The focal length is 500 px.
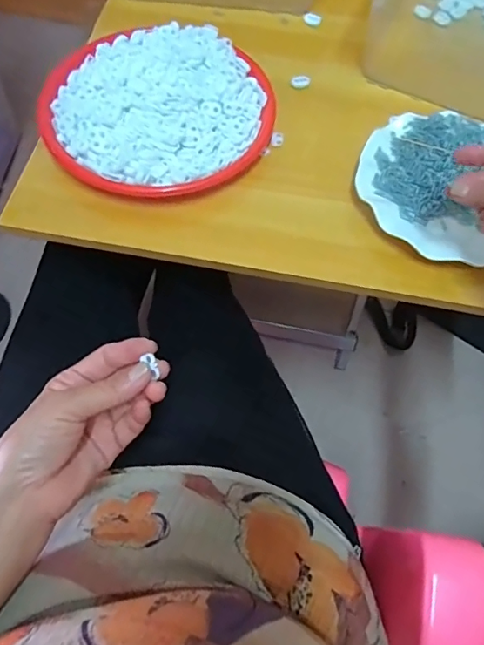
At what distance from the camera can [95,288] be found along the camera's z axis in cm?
60.6

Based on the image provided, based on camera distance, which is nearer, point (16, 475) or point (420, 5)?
point (16, 475)

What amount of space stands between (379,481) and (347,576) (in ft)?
1.688

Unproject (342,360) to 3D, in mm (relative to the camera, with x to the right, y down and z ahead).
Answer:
(182, 67, 918)

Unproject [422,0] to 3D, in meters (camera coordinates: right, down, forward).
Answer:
(0.234, -0.416, 0.620)

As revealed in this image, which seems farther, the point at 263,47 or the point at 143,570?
the point at 263,47

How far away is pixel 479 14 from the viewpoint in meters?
0.613

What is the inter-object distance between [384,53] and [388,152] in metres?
0.172

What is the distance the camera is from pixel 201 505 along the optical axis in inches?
15.25

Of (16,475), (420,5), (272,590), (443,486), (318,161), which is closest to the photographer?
(16,475)

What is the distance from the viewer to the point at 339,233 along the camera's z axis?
18.58 inches

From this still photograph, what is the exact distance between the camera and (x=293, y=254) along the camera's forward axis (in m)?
0.474

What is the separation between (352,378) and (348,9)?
586 mm

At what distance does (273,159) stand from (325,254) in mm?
140

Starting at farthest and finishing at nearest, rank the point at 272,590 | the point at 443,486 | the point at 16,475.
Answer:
the point at 443,486 → the point at 272,590 → the point at 16,475

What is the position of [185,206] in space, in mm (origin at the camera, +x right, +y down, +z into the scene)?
(-55, -114, 483)

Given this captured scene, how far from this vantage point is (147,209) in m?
0.481

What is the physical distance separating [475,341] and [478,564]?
0.638 metres

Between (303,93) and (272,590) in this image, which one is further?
(303,93)

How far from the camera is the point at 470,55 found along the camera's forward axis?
59.0 cm

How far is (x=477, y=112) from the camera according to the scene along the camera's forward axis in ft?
1.854

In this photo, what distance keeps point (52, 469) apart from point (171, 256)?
0.233 meters

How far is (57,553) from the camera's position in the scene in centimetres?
34.5
